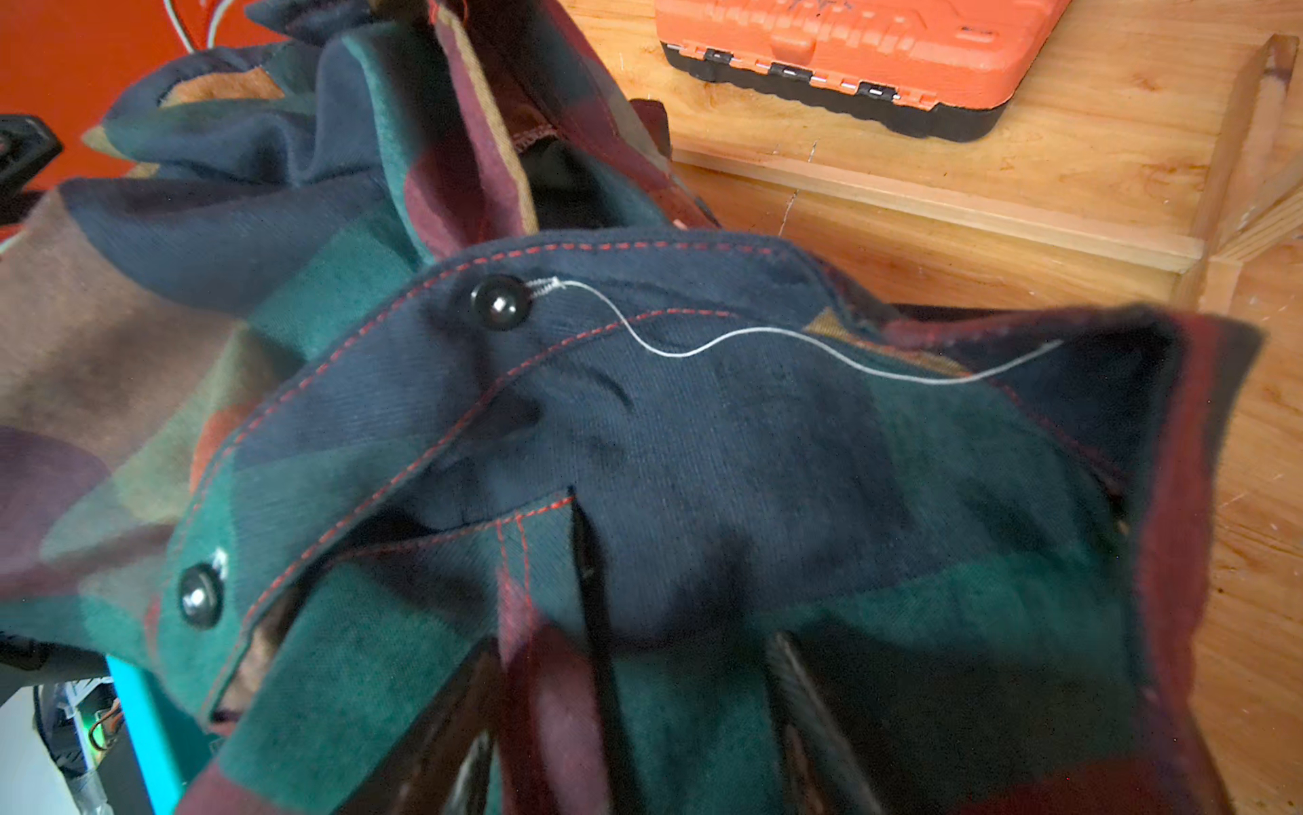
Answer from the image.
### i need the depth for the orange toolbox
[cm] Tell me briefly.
27.3 centimeters, roughly.

